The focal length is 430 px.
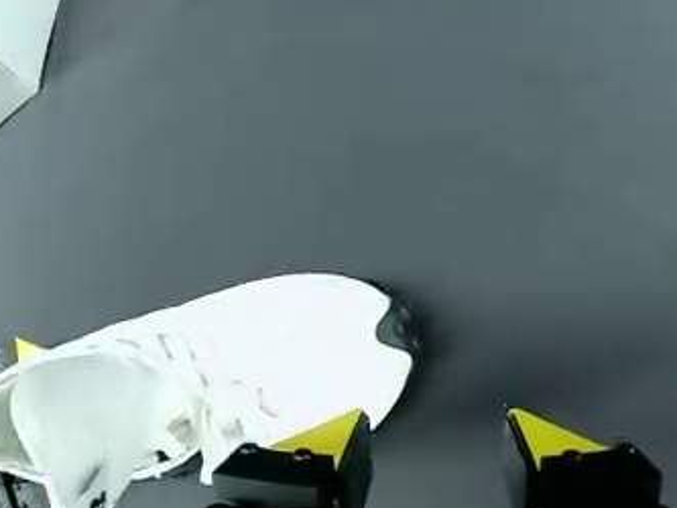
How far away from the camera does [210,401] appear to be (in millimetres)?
202

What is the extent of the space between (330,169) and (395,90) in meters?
0.065

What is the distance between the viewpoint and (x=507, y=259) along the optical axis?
0.223 metres

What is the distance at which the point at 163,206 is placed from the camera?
0.279m

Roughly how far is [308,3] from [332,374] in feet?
0.849

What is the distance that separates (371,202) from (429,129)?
0.057m

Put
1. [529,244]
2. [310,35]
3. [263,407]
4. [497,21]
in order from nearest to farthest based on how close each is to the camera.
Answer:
[263,407]
[529,244]
[497,21]
[310,35]

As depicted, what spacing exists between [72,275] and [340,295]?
9.31 inches

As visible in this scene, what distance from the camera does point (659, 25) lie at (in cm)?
22.1

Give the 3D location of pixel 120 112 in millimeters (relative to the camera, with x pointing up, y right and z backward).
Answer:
(111, -184, -305)

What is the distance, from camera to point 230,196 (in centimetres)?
26.7

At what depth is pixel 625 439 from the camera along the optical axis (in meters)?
0.188

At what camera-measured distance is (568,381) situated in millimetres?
203

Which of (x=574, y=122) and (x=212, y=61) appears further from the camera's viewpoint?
(x=212, y=61)

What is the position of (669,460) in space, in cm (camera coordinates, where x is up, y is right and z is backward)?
(-12.9, 19.2, -17.7)

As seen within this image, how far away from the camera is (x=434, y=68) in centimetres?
25.1

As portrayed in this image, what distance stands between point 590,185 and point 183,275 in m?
0.259

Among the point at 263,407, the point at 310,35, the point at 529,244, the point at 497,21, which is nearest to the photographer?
the point at 263,407

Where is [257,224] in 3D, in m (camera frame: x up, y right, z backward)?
(0.018, -0.050, -0.259)

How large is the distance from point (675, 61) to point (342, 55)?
0.797 feet

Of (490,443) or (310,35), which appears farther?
(310,35)

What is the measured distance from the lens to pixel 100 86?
0.319m

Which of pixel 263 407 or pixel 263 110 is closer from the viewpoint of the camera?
pixel 263 407
